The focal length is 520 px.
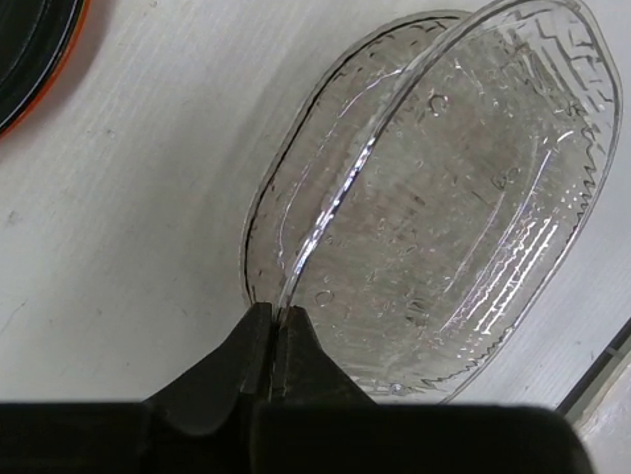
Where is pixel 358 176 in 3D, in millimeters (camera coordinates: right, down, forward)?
(15, -21, 182)

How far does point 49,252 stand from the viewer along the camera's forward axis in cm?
16.8

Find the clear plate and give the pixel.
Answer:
(466,201)

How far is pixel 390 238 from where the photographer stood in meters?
0.20

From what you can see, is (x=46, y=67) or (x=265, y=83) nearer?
(x=46, y=67)

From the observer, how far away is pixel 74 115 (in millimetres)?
157

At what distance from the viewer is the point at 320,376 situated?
0.297ft

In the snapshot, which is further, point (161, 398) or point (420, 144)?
point (420, 144)

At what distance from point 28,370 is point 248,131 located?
0.381ft

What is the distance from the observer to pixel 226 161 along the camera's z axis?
0.18 meters

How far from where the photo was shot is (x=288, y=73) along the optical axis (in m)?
0.18

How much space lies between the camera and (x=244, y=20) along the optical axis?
16.6 cm

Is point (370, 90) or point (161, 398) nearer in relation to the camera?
point (161, 398)

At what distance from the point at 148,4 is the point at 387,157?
0.09 metres

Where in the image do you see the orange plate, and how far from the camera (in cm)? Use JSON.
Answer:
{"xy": [65, 48], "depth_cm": 12.8}

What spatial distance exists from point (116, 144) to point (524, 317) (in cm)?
20.9

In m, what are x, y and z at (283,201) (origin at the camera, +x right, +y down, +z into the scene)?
(-0.011, -0.012, 0.183)

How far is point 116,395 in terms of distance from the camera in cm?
19.6

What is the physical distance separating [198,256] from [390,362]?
0.291 ft
